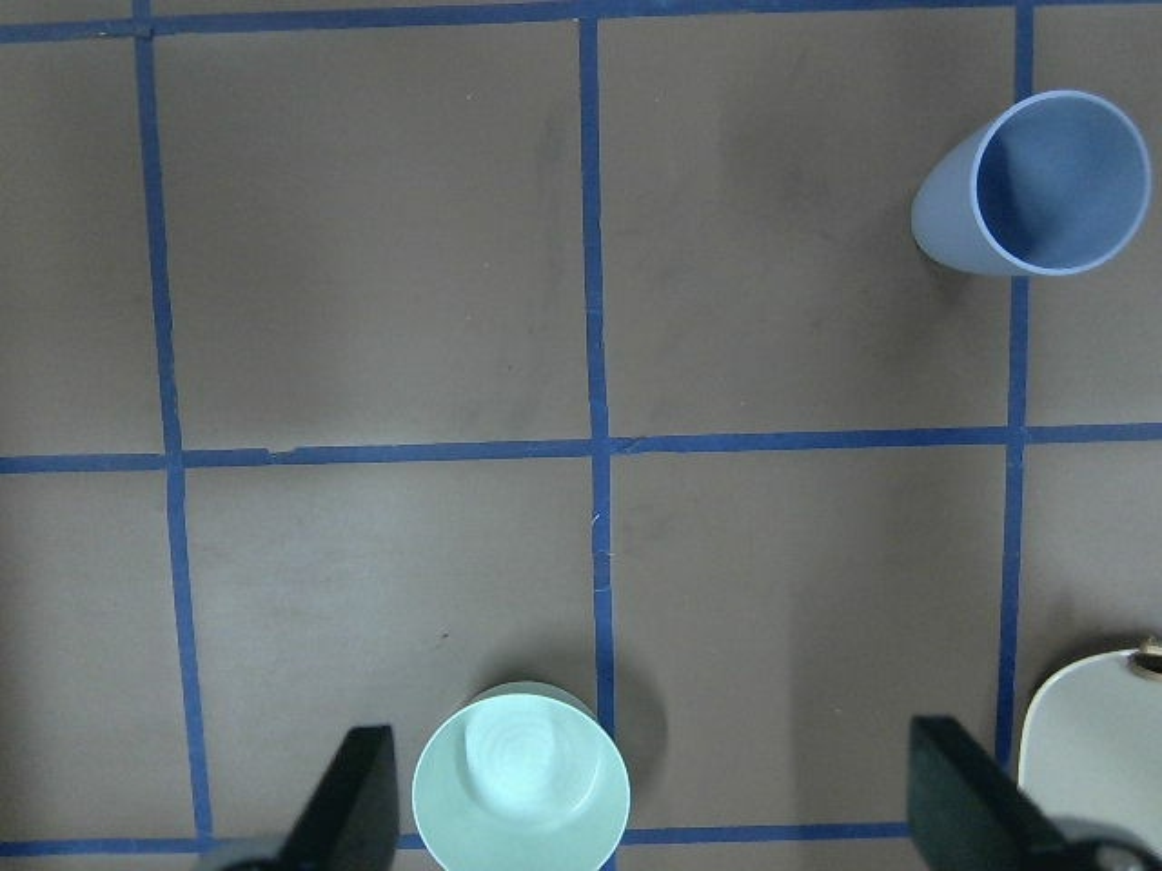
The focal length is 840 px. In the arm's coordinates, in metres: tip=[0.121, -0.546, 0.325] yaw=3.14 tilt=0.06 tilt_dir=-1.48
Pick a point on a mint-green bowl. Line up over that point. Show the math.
Mint-green bowl: pixel (523, 782)
Where the gripper would land: (611, 505)
Offset right in the picture ~ -0.056 m
Offset up in the picture ~ -0.167 m
Picture right, in the arm's axes = (cos(yaw), sin(yaw)) = (cos(3.14), sin(3.14)) = (-1.000, 0.002)
Picture up, in the arm's axes = (-sin(yaw), cos(yaw)) = (-0.002, -1.000)
Move = offset right * picture right + offset up * picture up = -0.056 * (-1.000, 0.002) + (-0.167) * (-0.002, -1.000) = (0.056, 0.167) m
Target = tip + move = (0.121, -0.546) + (0.056, 0.167) = (0.177, -0.379) m
Distance to move = sqrt(0.056**2 + 0.167**2) = 0.176 m
Lined up to begin with (within 0.02 m)? 0.176 >= 0.02, so no
